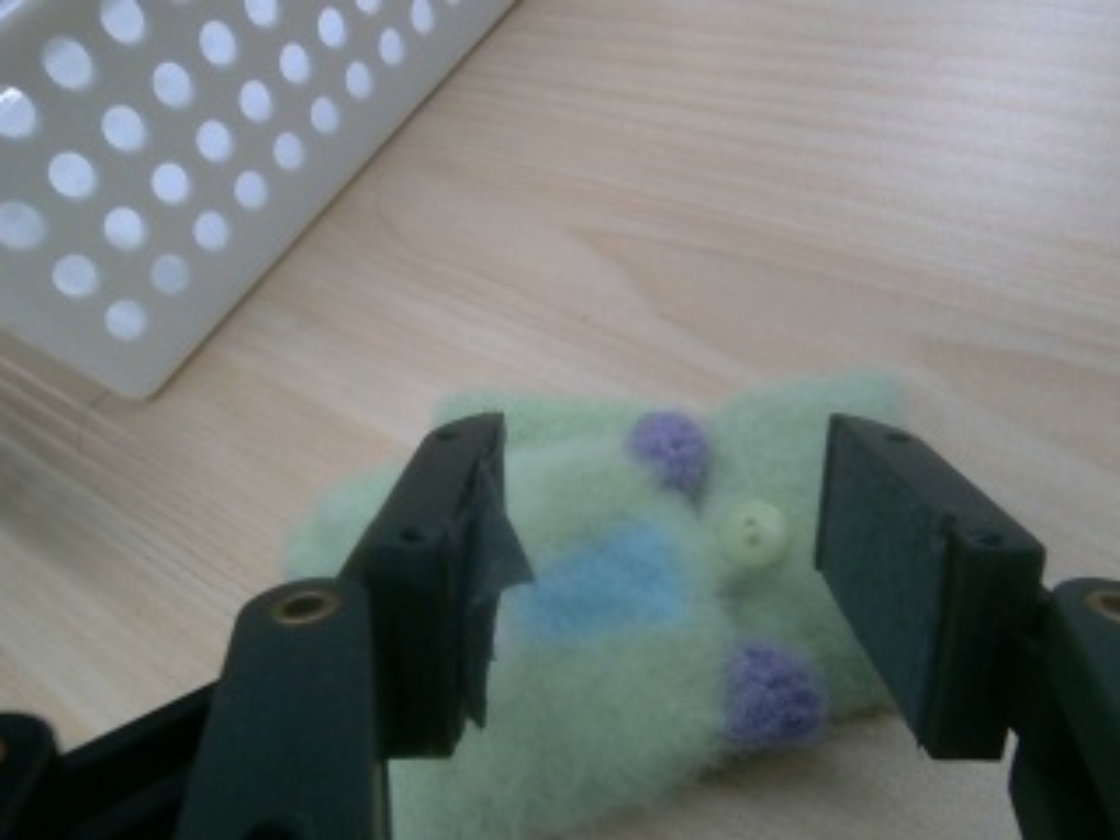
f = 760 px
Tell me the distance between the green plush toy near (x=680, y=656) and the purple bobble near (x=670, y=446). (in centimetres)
3.6 centimetres
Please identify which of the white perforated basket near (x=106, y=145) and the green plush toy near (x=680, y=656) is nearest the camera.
the green plush toy
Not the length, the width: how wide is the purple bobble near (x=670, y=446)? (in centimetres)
1.3 centimetres
